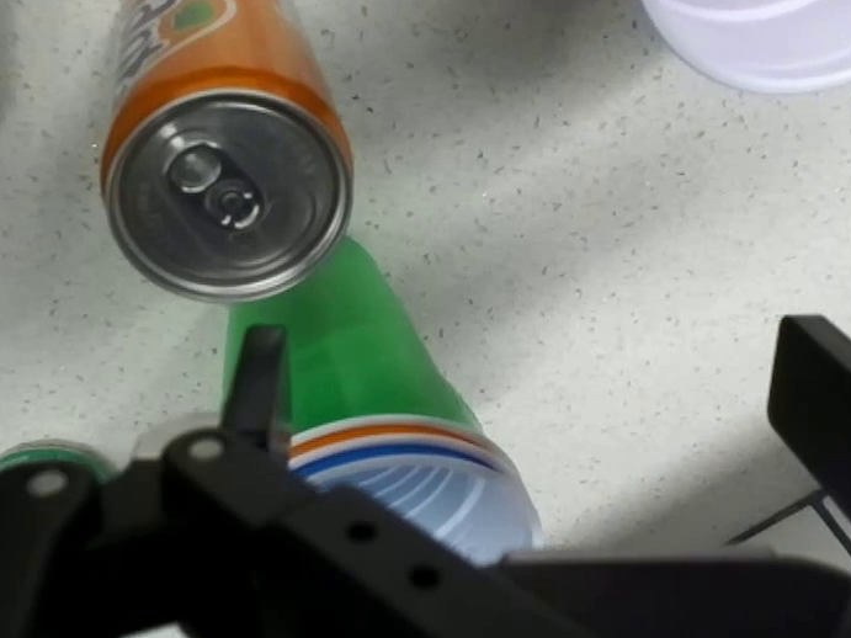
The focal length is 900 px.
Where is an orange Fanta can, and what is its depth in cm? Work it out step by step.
Pixel: (225, 152)
Endpoints: (112, 115), (347, 139)
Apparent size = √((347 - 112)² + (139 - 115)²) = 236 px
Physical size ≈ 5.0 cm
Depth = focal length × physical size / apparent size = 900 × 5.0 / 236 = 19.1 cm
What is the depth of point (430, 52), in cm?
29.9
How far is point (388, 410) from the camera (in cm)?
22.7
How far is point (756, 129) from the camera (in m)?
0.342
